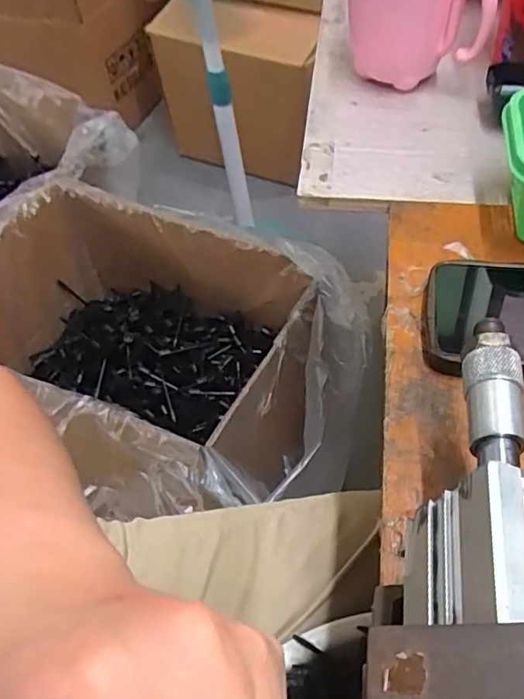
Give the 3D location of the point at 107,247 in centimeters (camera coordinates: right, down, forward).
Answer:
(-21.7, -13.7, 97.6)

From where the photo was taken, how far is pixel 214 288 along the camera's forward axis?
3.007 ft

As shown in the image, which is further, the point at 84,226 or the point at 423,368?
the point at 84,226

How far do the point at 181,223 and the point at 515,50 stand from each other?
1.599ft

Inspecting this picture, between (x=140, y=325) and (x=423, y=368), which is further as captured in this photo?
(x=140, y=325)

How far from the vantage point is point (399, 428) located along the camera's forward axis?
0.285 m

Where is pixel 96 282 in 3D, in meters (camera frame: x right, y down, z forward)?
(-0.249, -0.090, 1.026)

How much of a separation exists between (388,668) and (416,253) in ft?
0.927

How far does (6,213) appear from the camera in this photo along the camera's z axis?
90.3cm

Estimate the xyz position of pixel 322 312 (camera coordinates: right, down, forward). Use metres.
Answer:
(0.075, -0.034, 0.663)

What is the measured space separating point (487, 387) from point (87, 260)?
0.873 meters

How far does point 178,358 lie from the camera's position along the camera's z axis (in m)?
0.865

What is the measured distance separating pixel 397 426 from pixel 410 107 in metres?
0.299

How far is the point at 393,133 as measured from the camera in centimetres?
46.4

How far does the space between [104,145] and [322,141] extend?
0.655 metres

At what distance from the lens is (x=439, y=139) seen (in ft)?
1.495

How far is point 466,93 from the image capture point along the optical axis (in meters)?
0.478

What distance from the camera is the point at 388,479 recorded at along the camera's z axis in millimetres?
268

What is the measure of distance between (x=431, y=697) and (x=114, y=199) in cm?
85.9

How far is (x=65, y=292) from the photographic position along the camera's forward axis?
98.3 cm
